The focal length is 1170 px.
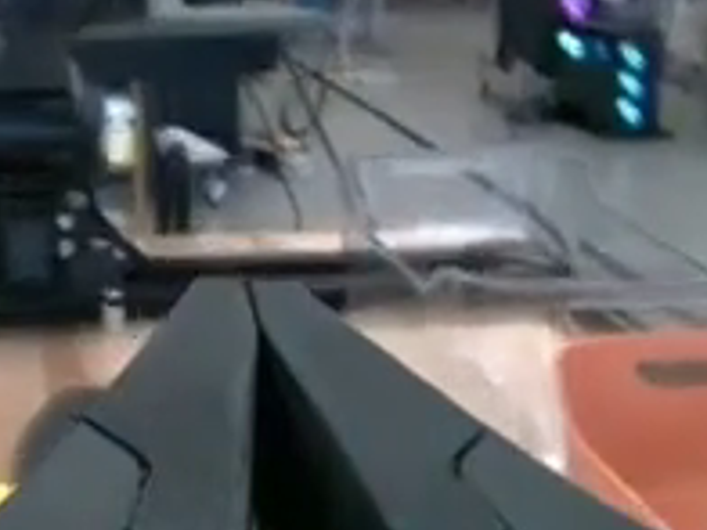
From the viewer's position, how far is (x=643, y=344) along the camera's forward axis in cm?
59.5

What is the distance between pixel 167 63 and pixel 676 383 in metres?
0.695

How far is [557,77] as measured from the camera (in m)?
5.268

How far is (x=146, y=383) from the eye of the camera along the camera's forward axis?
8.1cm

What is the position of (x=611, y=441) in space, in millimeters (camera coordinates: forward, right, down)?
(595, 117, 80)

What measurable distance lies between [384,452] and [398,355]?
27.20 inches

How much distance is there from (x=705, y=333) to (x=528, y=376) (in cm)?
15.2

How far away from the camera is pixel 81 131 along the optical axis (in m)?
0.722

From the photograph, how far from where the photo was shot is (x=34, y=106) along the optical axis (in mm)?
717

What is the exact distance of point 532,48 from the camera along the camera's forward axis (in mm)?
5331

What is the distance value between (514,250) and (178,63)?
435mm

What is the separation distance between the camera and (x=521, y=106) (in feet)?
17.297

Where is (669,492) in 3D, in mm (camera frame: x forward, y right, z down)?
(608, 145, 105)

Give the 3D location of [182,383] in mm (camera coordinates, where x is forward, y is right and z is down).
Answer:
(81, -12, 8)

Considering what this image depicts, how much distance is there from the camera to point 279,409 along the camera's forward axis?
0.286 feet

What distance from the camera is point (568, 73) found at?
17.226 feet

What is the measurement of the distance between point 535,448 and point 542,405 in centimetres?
5.2
